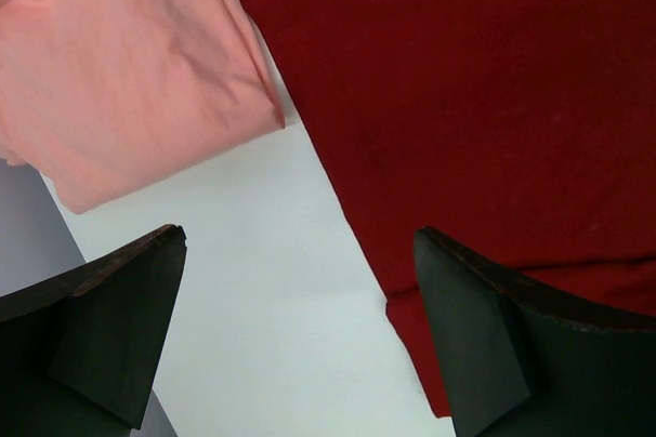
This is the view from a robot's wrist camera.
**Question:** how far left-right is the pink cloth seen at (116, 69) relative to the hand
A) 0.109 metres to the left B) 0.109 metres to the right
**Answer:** A

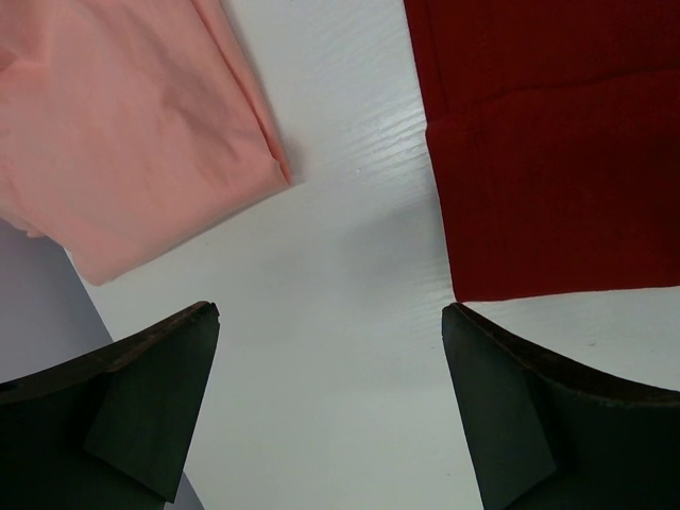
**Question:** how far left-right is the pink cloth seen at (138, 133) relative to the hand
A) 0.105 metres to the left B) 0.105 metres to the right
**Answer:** A

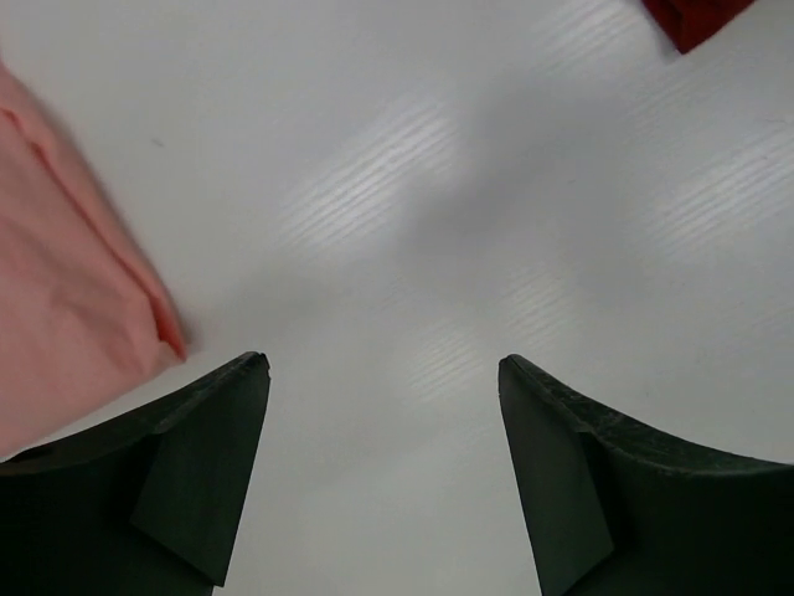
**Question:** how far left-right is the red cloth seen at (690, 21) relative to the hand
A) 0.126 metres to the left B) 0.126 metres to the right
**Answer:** B

